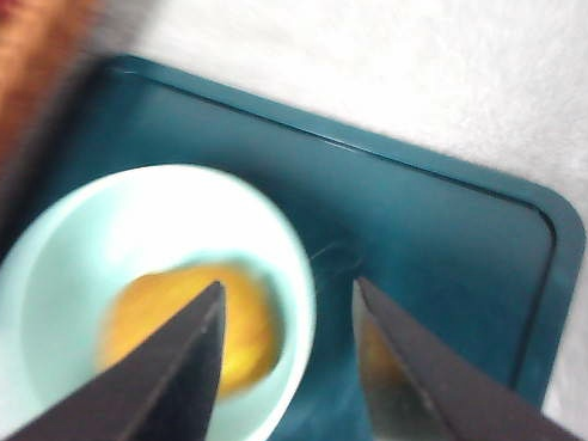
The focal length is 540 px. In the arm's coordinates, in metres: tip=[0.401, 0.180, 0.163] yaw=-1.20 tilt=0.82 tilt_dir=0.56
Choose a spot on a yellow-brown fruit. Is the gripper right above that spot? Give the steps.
Yellow-brown fruit: pixel (250, 328)
Spot straight below the gripper: (344, 356)
Error right in the image ≈ -0.034 m
Error up in the image ≈ 0.008 m
Image right, in the arm's axes = (cos(yaw), sin(yaw)) = (cos(-1.20), sin(-1.20)) = (0.362, -0.932)
Image up, in the arm's axes = (-sin(yaw), cos(yaw)) = (0.932, 0.362)
Move = error right · image right + error up · image up = -0.034 · (0.362, -0.932) + 0.008 · (0.932, 0.362) = (-0.005, 0.035) m
New position = tip + move = (0.401, 0.180) + (-0.005, 0.035) = (0.396, 0.215) m
Length of the move = √((-0.005)² + 0.035²) = 0.035 m
Lined up (within 0.02 m)? 0.035 ≥ 0.02, so no
